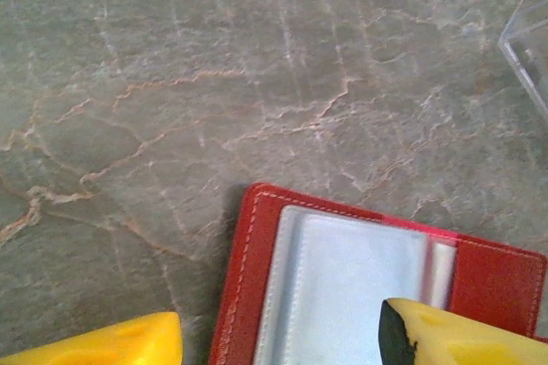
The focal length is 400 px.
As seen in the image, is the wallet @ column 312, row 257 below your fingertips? no
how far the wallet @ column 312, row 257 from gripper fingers 36 millimetres
